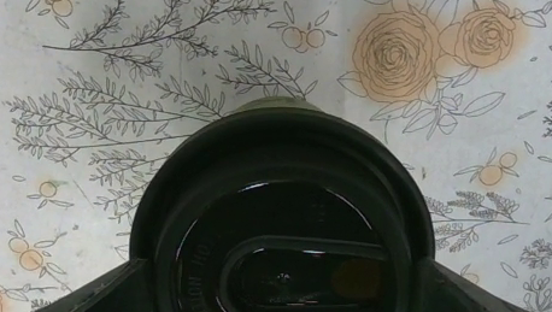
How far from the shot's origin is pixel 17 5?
0.237m

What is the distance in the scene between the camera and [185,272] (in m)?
0.138

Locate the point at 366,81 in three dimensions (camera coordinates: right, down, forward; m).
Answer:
(0.043, -0.034, 0.247)

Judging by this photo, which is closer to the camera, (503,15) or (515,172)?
(503,15)

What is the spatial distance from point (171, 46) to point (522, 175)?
0.183 meters

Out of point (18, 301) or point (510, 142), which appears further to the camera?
point (18, 301)

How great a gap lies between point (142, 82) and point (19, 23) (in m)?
0.058

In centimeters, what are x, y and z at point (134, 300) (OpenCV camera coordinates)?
(-3.7, 3.7, 13.2)

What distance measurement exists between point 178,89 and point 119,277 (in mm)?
134

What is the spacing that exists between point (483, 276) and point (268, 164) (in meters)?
0.196

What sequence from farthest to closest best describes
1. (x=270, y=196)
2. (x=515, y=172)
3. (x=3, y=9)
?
(x=515, y=172) > (x=3, y=9) > (x=270, y=196)

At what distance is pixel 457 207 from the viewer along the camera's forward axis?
266 mm

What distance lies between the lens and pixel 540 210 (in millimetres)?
267

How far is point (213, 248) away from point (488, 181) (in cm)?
17.7

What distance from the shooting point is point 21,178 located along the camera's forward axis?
10.18 inches

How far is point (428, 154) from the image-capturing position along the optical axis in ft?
0.846

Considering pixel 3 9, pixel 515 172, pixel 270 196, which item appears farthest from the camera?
pixel 515 172

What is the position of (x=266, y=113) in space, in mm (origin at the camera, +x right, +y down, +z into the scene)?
(-2, -11, 140)

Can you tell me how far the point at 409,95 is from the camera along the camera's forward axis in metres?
0.250

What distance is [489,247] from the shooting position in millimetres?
272

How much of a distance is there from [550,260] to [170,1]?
0.234 meters

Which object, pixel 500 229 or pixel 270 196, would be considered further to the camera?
pixel 500 229

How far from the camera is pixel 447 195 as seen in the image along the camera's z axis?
0.264 metres
